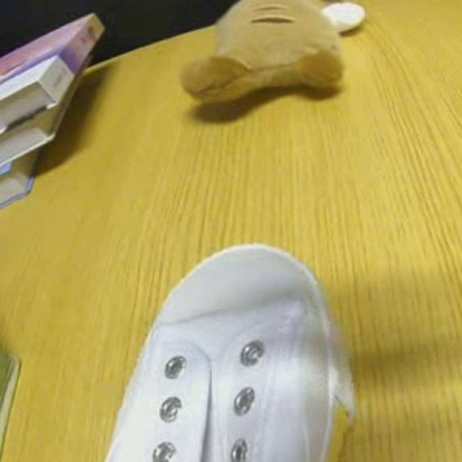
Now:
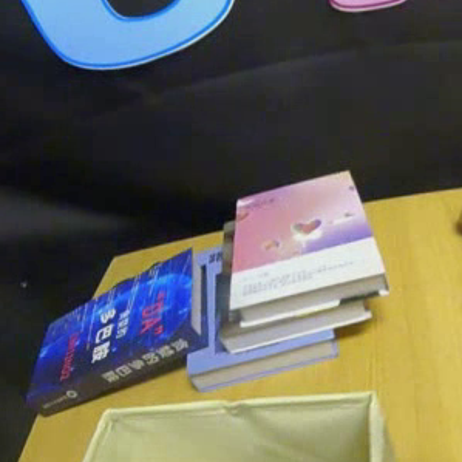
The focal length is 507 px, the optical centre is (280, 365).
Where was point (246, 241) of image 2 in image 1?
out of view
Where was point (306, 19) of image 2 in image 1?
out of view
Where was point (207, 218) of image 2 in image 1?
out of view
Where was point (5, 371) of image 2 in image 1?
out of view
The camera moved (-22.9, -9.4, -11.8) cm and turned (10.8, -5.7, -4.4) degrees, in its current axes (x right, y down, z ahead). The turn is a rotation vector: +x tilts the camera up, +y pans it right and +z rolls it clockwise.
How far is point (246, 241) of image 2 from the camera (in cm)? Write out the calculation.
In image 1: out of view, so can't triangulate
Depth by eye ≈ 57.8 cm
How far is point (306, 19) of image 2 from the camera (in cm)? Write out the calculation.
In image 1: out of view, so can't triangulate
Depth by eye ≈ 53.8 cm
